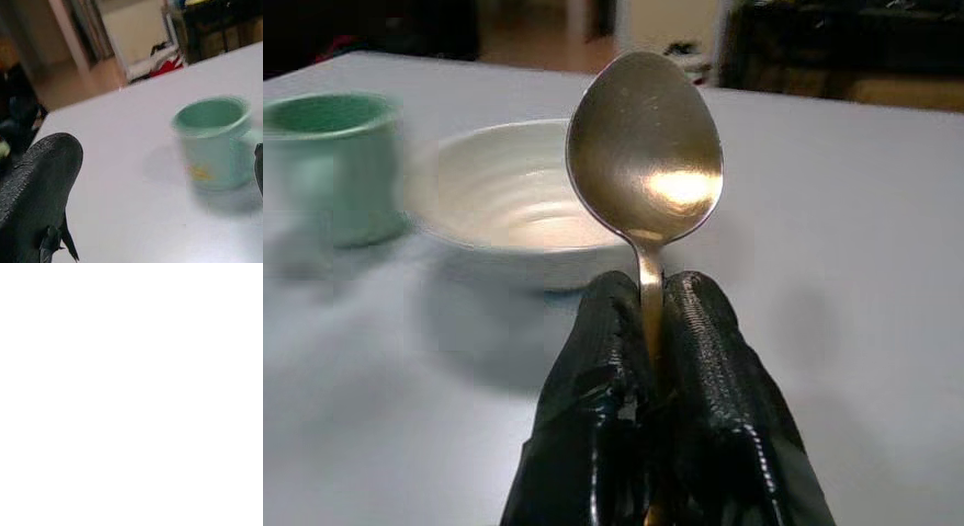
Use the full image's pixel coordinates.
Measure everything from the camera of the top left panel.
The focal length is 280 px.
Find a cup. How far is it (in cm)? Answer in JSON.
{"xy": [214, 141], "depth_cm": 28.1}
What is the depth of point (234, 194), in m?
0.312
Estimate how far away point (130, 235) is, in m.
0.309
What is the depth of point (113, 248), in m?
0.299
